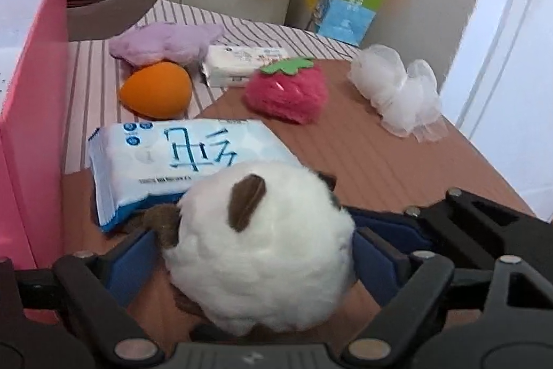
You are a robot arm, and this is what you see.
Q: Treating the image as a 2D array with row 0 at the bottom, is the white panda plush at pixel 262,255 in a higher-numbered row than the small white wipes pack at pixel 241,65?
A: No
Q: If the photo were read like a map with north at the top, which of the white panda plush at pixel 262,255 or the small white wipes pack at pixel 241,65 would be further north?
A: The small white wipes pack
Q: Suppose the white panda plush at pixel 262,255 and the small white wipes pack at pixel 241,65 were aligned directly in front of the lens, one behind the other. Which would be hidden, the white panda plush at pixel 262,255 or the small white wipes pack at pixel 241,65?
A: The small white wipes pack
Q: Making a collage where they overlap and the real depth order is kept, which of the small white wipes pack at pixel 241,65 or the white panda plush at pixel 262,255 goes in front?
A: The white panda plush
